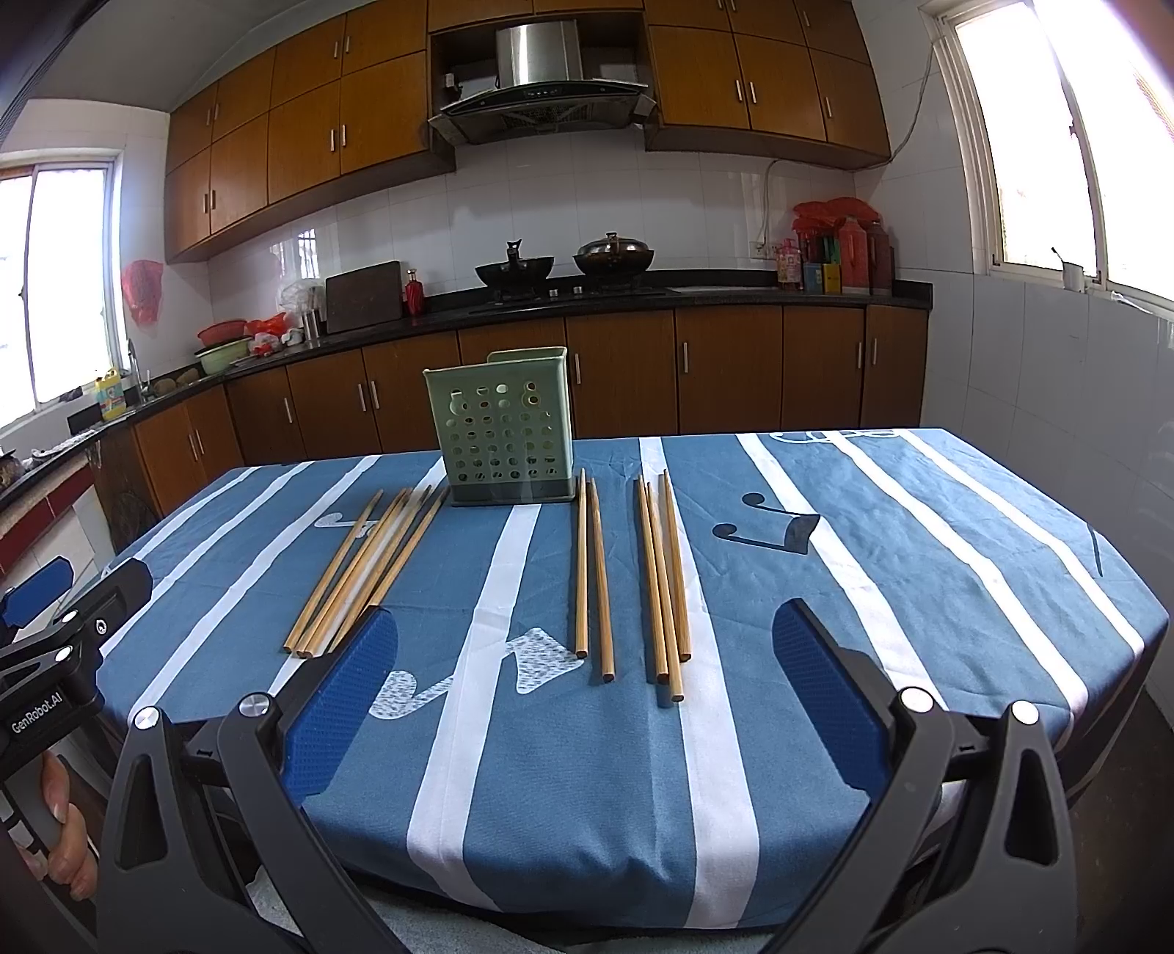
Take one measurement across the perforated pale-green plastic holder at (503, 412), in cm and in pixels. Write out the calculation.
Physical size ≈ 13.0 cm
Edges: (436, 431), (569, 423)
Apparent size = √((569 − 436)² + (431 − 423)²) = 133 px
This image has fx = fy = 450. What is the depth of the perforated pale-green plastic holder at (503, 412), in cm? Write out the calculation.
Depth = focal length × physical size ÷ apparent size = 450 × 13.0 ÷ 133 = 44.0 cm
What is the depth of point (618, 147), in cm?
168.8
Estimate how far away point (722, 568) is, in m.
0.33
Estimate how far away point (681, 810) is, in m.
0.16
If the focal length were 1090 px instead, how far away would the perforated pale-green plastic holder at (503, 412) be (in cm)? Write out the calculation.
Depth = focal length × physical size ÷ apparent size = 1090 × 13.0 ÷ 133 = 106.5 cm
